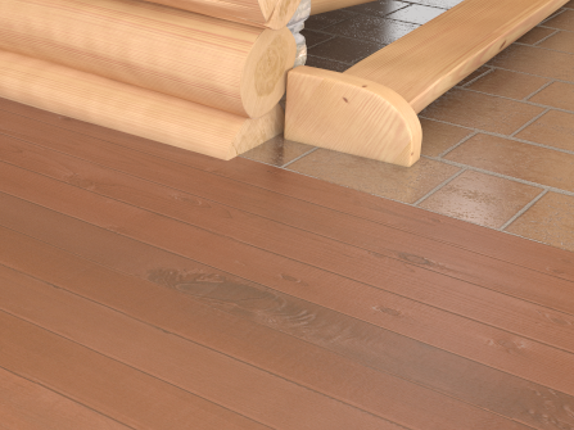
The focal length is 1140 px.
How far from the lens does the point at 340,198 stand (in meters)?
3.85

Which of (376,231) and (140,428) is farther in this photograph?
(376,231)

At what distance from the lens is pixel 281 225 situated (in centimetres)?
364

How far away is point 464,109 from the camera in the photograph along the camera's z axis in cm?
473

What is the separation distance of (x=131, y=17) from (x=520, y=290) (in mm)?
1830

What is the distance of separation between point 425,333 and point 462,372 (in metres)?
0.20

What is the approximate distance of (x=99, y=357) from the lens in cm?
287

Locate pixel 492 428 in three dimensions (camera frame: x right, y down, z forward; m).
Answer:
(0.47, 0.49, 2.70)

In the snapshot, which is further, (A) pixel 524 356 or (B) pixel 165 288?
(B) pixel 165 288

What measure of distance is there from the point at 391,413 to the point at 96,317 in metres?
0.84

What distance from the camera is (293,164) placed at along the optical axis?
410 centimetres

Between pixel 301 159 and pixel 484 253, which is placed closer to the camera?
pixel 484 253

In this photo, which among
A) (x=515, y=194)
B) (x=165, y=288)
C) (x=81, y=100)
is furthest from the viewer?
(x=81, y=100)

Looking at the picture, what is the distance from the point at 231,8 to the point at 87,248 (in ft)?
3.47

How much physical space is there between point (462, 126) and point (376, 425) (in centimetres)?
210

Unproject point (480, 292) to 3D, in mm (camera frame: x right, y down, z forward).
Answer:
(546, 218, 3307)

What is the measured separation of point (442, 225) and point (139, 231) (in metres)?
0.97

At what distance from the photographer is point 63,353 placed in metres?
2.87

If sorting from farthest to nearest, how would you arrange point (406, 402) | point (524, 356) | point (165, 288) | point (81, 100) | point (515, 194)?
point (81, 100), point (515, 194), point (165, 288), point (524, 356), point (406, 402)

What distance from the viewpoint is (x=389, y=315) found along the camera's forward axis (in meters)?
3.15

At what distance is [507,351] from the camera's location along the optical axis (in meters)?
3.02

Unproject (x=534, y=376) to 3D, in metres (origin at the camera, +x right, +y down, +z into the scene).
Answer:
(0.61, 0.40, 2.92)

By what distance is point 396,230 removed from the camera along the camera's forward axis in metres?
3.65
